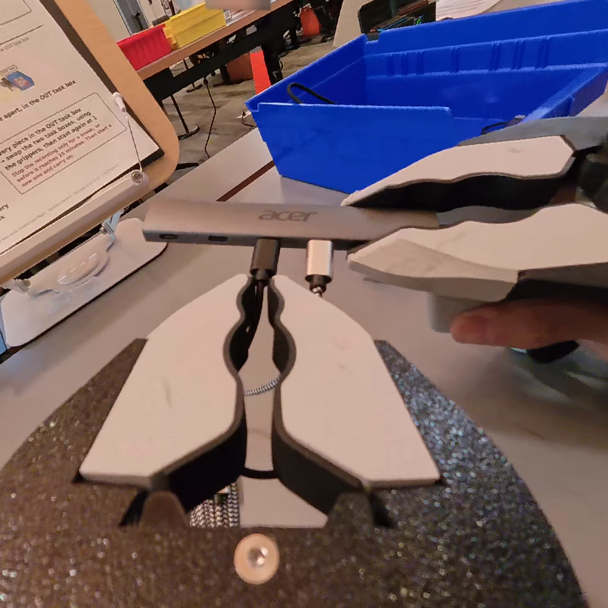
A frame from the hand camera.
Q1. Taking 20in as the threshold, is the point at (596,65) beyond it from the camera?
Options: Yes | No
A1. No

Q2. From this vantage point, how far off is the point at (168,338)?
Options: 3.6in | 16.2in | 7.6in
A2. 3.6in

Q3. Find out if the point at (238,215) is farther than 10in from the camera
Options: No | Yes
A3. No

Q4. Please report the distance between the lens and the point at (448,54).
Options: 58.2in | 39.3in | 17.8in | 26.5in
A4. 17.8in

